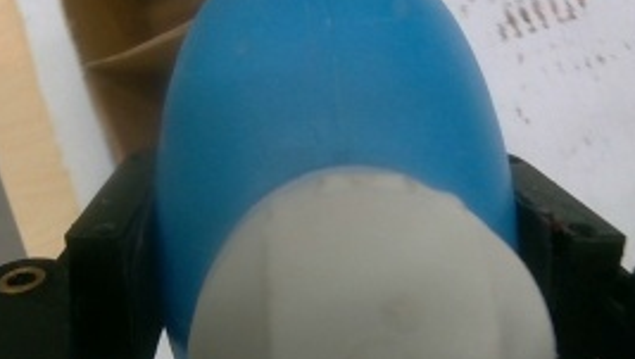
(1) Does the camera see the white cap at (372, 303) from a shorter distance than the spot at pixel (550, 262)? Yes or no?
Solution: Yes
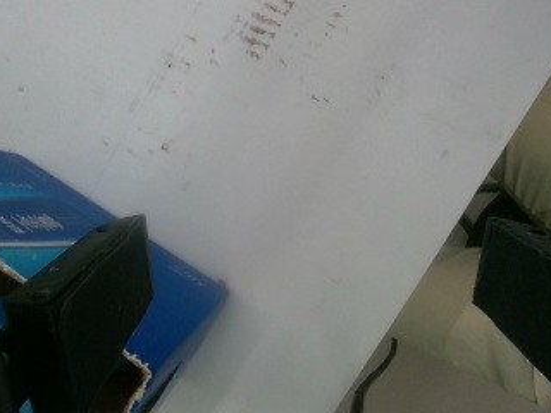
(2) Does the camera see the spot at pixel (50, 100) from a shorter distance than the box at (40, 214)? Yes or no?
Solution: No
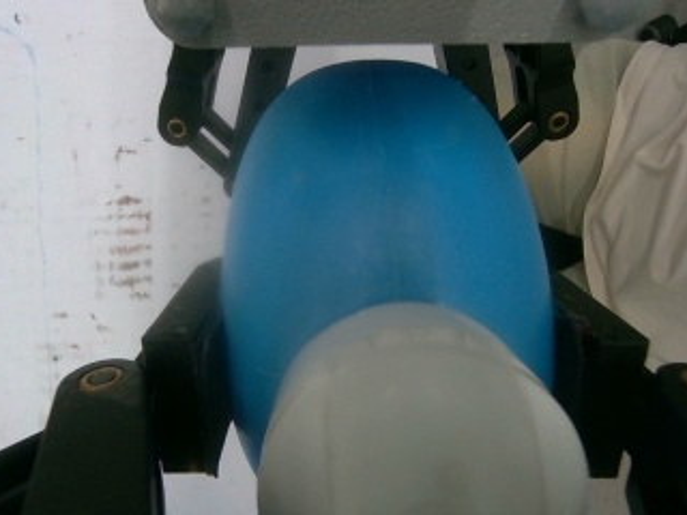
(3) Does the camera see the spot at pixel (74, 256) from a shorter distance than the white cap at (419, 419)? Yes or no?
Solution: No
